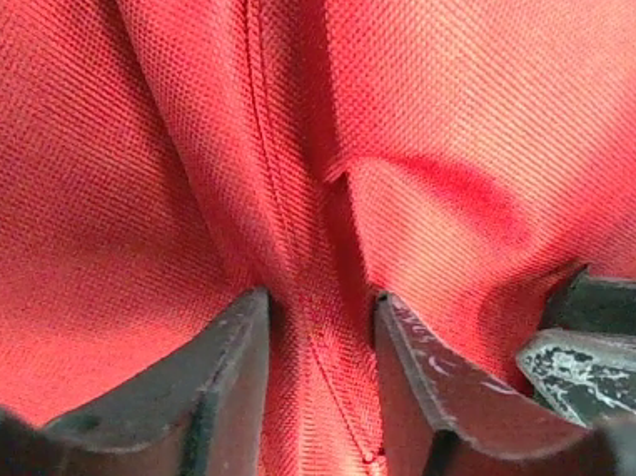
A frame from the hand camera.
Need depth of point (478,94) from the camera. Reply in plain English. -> Point (478,94) has a depth from the camera of 5.3 in.
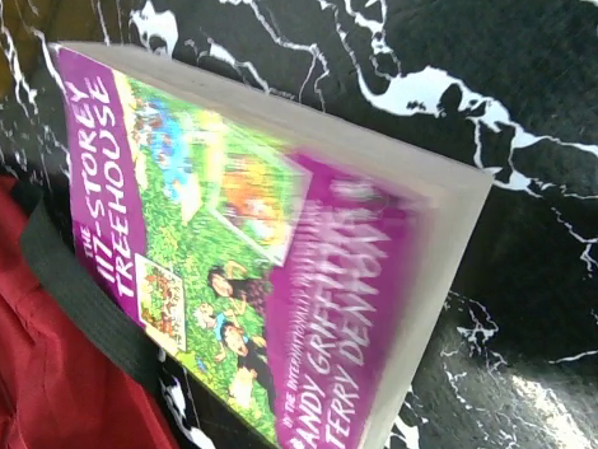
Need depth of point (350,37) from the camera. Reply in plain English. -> Point (350,37) has a depth from the camera of 6.9 in.
